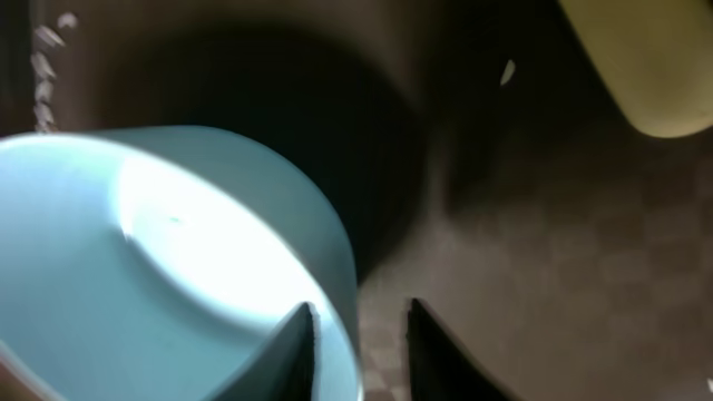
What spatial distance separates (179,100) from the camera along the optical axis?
114 mm

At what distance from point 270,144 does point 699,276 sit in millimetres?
137

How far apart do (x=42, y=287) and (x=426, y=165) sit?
0.438 ft

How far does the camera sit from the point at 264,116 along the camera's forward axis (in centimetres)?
11.1

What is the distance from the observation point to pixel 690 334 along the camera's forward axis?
0.12m

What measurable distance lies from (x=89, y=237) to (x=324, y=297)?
0.352ft

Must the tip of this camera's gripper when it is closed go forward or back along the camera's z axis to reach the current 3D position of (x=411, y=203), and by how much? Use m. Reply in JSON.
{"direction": "forward", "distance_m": 0.020}

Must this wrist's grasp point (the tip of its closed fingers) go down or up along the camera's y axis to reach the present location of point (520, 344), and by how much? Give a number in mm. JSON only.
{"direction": "down", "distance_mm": 19}

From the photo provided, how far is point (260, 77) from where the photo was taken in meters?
0.11

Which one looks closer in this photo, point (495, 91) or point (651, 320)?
point (495, 91)

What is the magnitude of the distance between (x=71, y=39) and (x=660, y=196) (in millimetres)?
180

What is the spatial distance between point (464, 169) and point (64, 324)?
146mm

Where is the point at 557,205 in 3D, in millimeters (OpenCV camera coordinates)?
(60, 2, 106)

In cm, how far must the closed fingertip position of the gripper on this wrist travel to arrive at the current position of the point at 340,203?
4.2

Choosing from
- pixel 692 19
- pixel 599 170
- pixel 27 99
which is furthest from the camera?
pixel 27 99

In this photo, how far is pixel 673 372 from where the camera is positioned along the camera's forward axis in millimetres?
125

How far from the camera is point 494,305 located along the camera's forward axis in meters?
0.13

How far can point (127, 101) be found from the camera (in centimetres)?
11.7

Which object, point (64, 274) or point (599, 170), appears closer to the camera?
point (599, 170)

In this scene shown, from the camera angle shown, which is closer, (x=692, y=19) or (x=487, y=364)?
(x=692, y=19)

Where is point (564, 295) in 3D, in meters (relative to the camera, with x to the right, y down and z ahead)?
(0.070, 0.032, 0.119)

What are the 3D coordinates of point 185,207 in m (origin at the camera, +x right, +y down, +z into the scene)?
(-0.060, 0.003, 0.129)

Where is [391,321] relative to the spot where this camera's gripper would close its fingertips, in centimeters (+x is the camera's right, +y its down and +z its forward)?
(1.5, 1.2, 4.4)

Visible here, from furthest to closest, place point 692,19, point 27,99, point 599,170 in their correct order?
point 27,99 > point 599,170 > point 692,19

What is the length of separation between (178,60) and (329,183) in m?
0.06

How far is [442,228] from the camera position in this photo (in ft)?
0.38

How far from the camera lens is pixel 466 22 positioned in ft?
0.29
